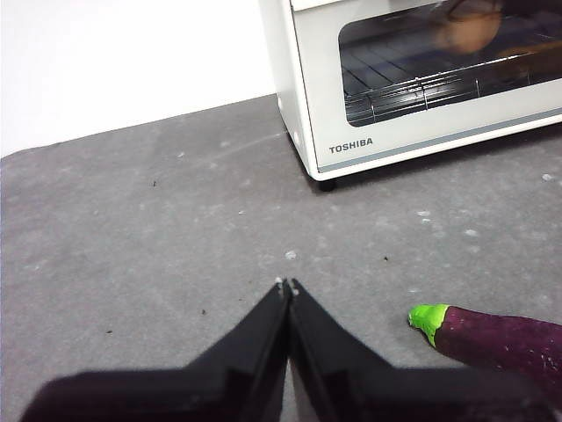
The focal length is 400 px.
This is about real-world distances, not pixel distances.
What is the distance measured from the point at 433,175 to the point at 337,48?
162 millimetres

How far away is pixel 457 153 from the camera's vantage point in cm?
42.9

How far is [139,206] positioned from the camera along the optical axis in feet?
1.54

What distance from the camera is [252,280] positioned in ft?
1.06

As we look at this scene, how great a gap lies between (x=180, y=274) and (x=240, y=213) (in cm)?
9.6

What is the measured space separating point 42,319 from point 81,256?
82 mm

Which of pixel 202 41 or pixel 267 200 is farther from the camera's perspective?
pixel 202 41

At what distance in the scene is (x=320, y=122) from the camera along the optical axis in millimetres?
360

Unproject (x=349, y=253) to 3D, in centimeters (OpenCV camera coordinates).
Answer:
(5.1, 3.5, 32.9)

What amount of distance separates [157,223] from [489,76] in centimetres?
35.5

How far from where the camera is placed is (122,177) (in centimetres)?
54.8

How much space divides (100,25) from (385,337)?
0.66m

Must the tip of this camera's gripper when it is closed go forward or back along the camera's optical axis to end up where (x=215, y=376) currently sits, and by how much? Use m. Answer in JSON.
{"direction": "back", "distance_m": 0.067}

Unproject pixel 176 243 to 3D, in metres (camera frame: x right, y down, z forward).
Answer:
(-0.108, 0.032, 0.389)

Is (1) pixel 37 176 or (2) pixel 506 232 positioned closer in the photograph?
(2) pixel 506 232

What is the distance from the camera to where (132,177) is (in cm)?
54.2

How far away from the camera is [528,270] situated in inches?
11.00

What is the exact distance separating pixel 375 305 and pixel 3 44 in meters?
0.71

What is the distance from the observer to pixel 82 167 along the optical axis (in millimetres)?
607

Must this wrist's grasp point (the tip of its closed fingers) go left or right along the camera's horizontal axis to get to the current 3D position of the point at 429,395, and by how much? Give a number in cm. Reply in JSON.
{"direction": "right", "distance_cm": 1.7}

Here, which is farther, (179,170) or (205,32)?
(205,32)

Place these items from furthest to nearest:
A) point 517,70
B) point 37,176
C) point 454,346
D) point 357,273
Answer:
point 37,176
point 517,70
point 357,273
point 454,346

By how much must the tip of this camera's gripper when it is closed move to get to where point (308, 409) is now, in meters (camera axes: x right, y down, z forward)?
(0.004, 0.014, -0.034)

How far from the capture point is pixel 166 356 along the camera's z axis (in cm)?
27.7

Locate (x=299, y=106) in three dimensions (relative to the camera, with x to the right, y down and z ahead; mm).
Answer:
(10, -93, 354)

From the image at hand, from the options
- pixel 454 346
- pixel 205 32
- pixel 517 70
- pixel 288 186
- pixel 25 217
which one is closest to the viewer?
pixel 454 346

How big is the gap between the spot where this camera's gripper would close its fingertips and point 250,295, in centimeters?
19.3
